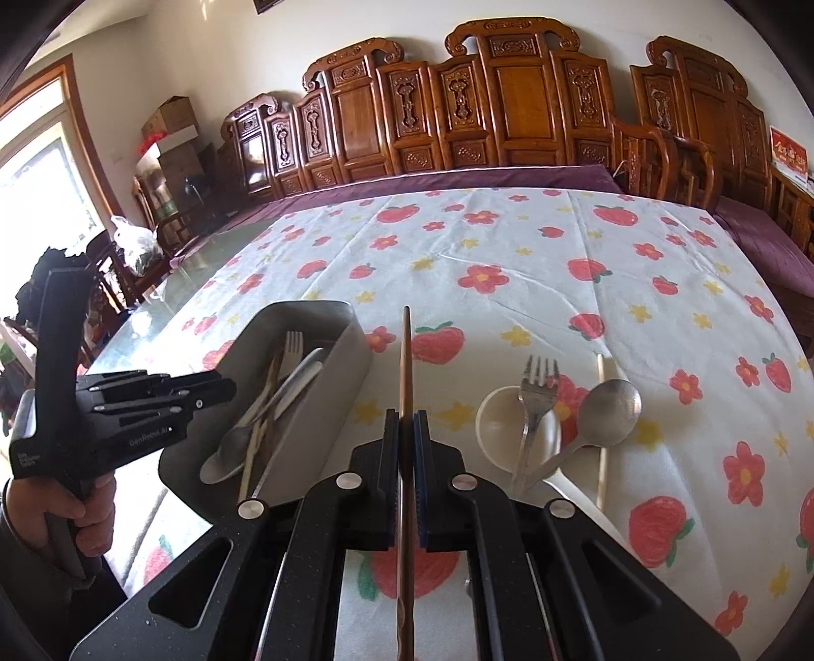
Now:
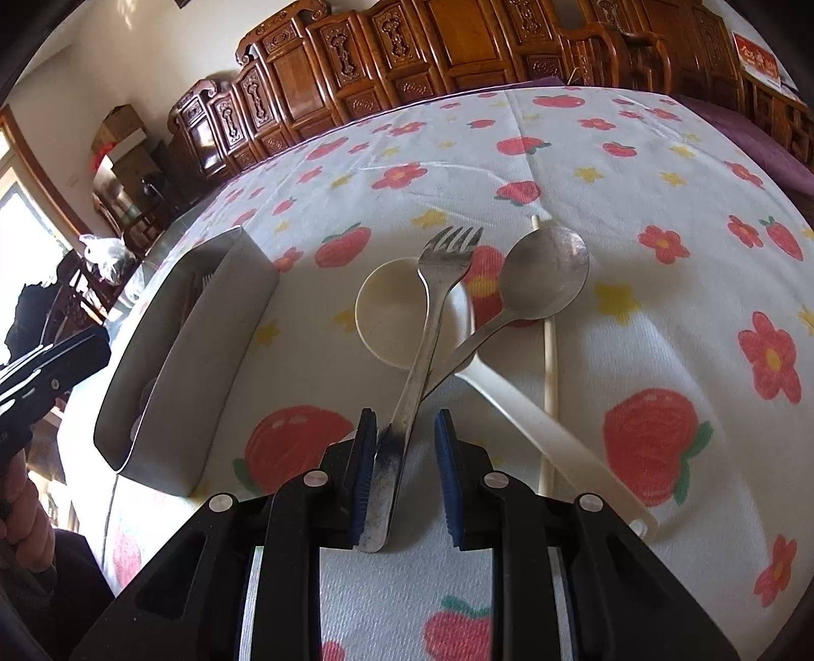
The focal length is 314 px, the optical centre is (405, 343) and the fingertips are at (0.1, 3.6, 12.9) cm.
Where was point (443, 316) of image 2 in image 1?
[536, 435]
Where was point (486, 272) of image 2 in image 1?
[563, 399]
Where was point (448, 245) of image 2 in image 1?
[540, 378]
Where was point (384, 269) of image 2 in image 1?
[499, 393]
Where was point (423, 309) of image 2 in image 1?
[520, 428]
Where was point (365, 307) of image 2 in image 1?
[482, 421]
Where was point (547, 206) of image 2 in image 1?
[608, 344]
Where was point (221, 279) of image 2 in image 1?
[336, 355]
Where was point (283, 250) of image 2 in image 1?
[372, 326]
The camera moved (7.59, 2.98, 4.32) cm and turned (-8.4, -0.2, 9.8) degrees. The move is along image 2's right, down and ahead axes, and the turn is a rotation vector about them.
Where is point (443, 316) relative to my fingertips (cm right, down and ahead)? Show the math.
Match in image 1: (536, 435)
Lens distortion: too large to triangulate
Estimated depth ≈ 14.6 cm
Right of the camera = (x - centre x) * depth / focal length = (443 - 405) * 14.6 / 314 = 1.8 cm
Down from the camera = (y - centre y) * depth / focal length = (316 - 343) * 14.6 / 314 = -1.3 cm
From the fingertips = (right, down, depth) - fingertips = (1.8, -1.3, 14.6) - (0.1, 3.6, 12.9) = (1.7, -4.9, 1.7) cm
Would the fingertips close on that exact spot? no
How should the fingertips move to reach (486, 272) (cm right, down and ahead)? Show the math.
Match in image 1: (563, 399)
Lens distortion: too large to triangulate
Estimated depth ≈ 17.0 cm
Right of the camera ≈ 4.6 cm
Down from the camera ≈ -4.0 cm
From the fingertips = (right, down, depth) - fingertips = (4.6, -4.0, 17.0) - (0.1, 3.6, 12.9) = (4.5, -7.6, 4.1) cm
Would the fingertips close on that exact spot? no
